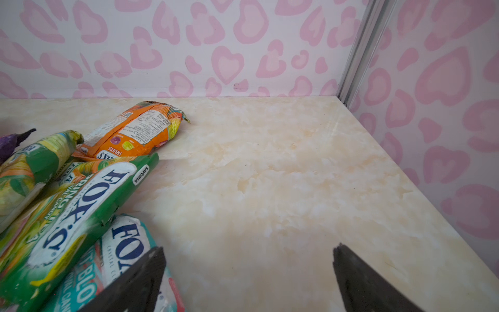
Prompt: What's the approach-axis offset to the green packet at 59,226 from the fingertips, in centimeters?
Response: 3.5 centimeters

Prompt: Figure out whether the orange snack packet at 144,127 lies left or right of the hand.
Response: left

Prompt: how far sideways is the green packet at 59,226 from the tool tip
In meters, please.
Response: left 0.147 meters

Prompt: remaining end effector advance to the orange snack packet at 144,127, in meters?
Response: 0.186 meters

